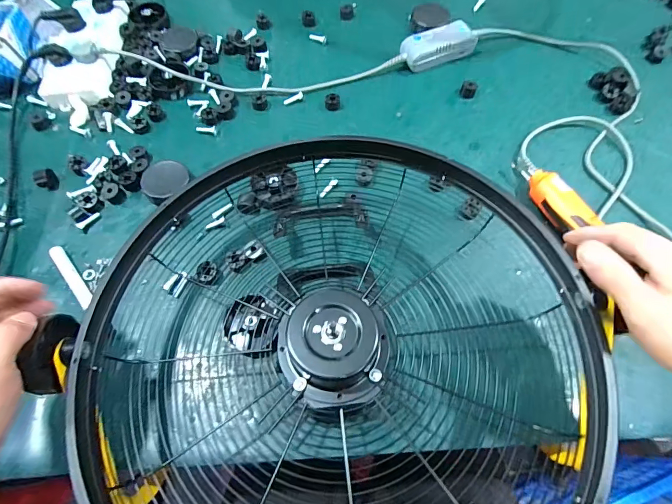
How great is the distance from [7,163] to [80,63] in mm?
190

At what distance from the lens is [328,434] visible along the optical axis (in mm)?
408

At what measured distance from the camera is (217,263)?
474mm

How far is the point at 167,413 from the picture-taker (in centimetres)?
40.0

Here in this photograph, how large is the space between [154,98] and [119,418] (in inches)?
18.86

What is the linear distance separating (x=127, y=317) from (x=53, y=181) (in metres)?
0.283

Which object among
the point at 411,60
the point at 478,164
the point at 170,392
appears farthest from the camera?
the point at 411,60

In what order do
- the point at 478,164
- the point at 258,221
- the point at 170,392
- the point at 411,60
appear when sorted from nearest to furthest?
the point at 170,392
the point at 258,221
the point at 478,164
the point at 411,60

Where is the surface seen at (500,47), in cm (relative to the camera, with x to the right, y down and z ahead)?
(28.0, -34.9, 65.7)

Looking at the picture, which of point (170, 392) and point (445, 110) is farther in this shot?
point (445, 110)

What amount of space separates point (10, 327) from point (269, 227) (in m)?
0.282

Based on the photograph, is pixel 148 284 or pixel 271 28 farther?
pixel 271 28

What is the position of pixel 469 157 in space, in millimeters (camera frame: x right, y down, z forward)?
(198, -142, 575)

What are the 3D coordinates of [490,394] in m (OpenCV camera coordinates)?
(0.168, 0.154, 0.428)

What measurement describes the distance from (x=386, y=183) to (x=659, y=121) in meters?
0.434

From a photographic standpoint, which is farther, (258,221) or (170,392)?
(258,221)

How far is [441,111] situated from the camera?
24.03 inches

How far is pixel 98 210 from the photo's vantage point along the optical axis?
1.701 feet

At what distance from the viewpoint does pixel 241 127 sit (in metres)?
0.595

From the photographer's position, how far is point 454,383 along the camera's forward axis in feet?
1.427

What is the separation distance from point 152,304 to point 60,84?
42.6cm

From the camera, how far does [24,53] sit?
0.595 meters

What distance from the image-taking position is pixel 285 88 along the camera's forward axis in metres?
0.623
